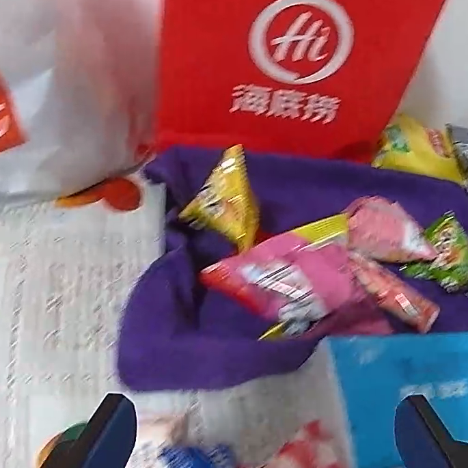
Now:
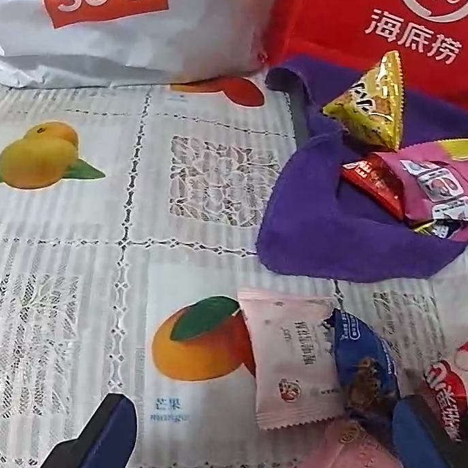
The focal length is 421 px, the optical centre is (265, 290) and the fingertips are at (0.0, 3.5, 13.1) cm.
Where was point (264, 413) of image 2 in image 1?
out of view
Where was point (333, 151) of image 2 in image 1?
[177, 269]
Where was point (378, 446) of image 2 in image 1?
out of view
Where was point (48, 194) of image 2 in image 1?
out of view
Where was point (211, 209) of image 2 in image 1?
[82, 335]
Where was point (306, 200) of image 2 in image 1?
[147, 328]
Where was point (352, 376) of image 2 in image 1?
out of view
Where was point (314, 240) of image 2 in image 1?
[160, 363]
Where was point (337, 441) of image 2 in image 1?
out of view
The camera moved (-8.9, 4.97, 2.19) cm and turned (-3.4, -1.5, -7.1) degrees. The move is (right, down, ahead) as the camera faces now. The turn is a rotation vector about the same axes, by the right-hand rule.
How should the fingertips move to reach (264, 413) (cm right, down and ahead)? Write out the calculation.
Same point in image 1: out of view, so can't triangulate
Depth ≈ 18.3 cm
Right of the camera ≈ -0.1 cm
Down from the camera ≈ 5.5 cm
Offset = (right, down, depth) - fingertips = (-0.1, 5.5, 18.3) - (0.0, 3.5, 13.1) = (-0.1, 2.0, 5.2) cm
Would closing now pinch that exact spot? no
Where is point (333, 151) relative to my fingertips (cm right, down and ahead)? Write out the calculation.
Same point in image 1: (177, 269)
Lens distortion: small
Without the rotation = (177, 269) rotated by (3.4, 1.5, 7.1) degrees = (193, 234)
Disparity in x = 193 - 333 = -140 px
Pixels from centre = 193 - 265 = -72 px
Depth = (focal length × move right - pixels from centre × move ahead) / disparity = (421 × (-8.9) - (-72) × 2.19) / (-140) = (-3746.9 - (-157.68)) / (-140) = -3589.22 / (-140) = 25.6 cm
Right of the camera ≈ 4.4 cm
Down from the camera ≈ -8.9 cm
Offset = (right, down, depth) - fingertips = (4.4, -8.9, 25.6) - (0.0, 3.5, 13.1) = (4.4, -12.4, 12.5) cm
Would closing now pinch that exact spot? no
